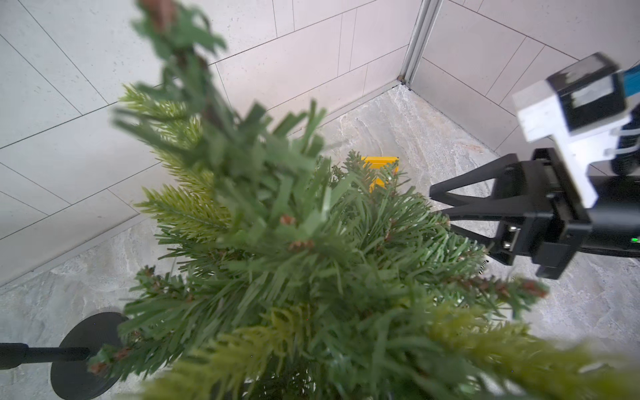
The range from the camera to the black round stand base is 326 millimetres.
